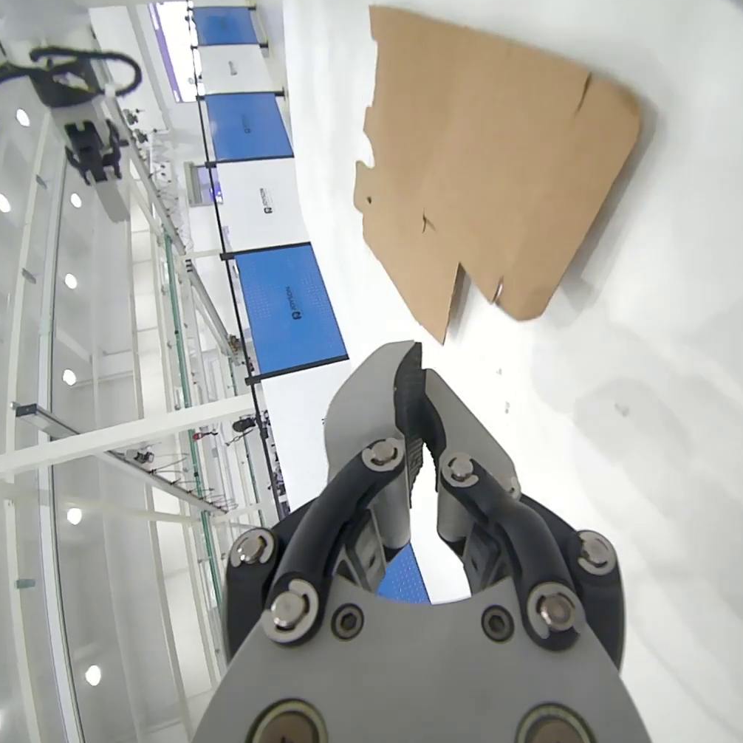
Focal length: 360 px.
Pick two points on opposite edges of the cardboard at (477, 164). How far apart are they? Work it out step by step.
Physical span ≈ 15.1 cm
Opposite edges: (429, 332), (512, 42)
Span in pixels = √((512 - 429)² + (332 - 42)²) = 302 px
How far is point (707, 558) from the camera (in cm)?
10.6
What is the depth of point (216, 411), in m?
3.072
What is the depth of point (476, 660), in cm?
5.6
